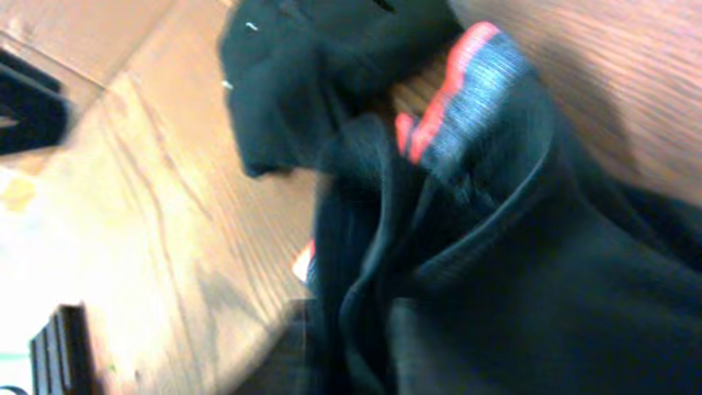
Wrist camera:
the dark cloth located at <508, 278> distance from viewpoint = 158 millimetres
TCP lateral offset to the dark cloth located at <508, 278> = 71 millimetres to the right
